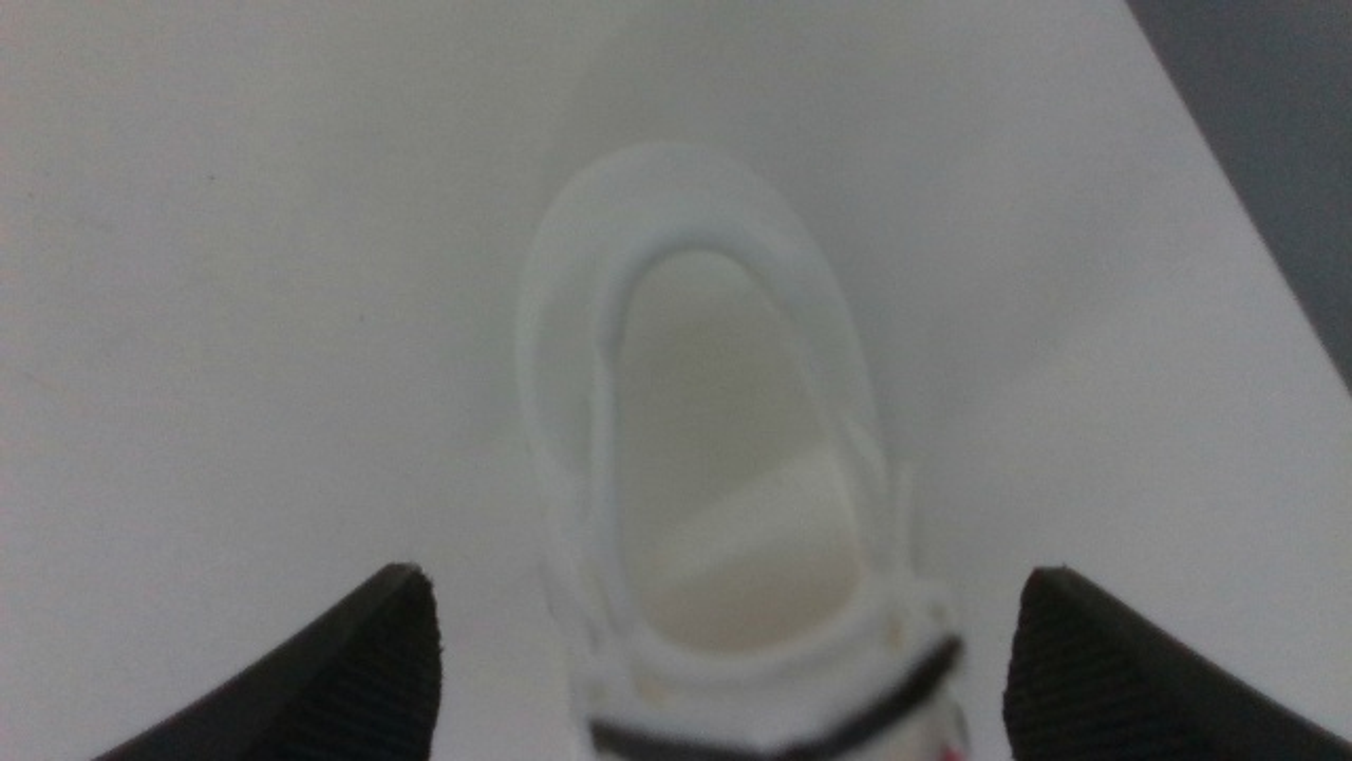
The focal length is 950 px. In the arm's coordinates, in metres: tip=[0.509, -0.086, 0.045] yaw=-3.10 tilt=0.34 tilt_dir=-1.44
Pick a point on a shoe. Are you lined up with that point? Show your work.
Shoe: at (708, 425)
Going straight down, the gripper lands at: (724, 573)
Gap right in the image ≈ -0.003 m
Gap up in the image ≈ 0.023 m
Image right, in the arm's axes = (cos(yaw), sin(yaw)) = (cos(-3.10), sin(-3.10)) = (-0.999, -0.042)
Image up, in the arm's axes = (-sin(yaw), cos(yaw)) = (0.042, -0.999)
Move = gap right * image right + gap up * image up = -0.003 * (-0.999, -0.042) + 0.023 * (0.042, -0.999) = (0.004, -0.023) m
New position = tip + move = (0.509, -0.086) + (0.004, -0.023) = (0.513, -0.109) m
Length of the move = sqrt(0.004^2 + (-0.023)^2) = 0.023 m
Lined up (within 0.02 m)? 0.023 >= 0.02, so no
